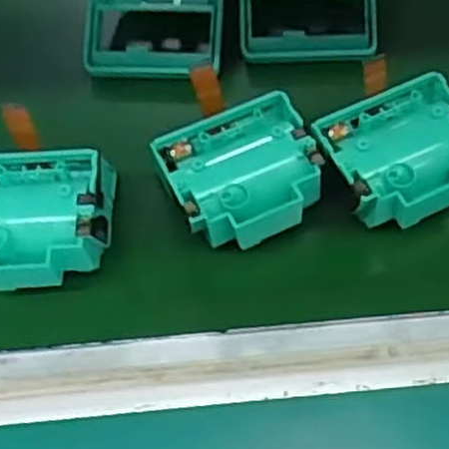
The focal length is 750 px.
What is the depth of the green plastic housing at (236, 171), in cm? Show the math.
Opposite edges: (176, 203), (315, 141)
Physical size ≈ 7.8 cm
Size in pixels = sqrt((315 - 176)^2 + (203 - 141)^2) = 152 px
Distance from the camera = focal length * physical size / size in pixels = 750 * 7.8 / 152 = 38.5 cm
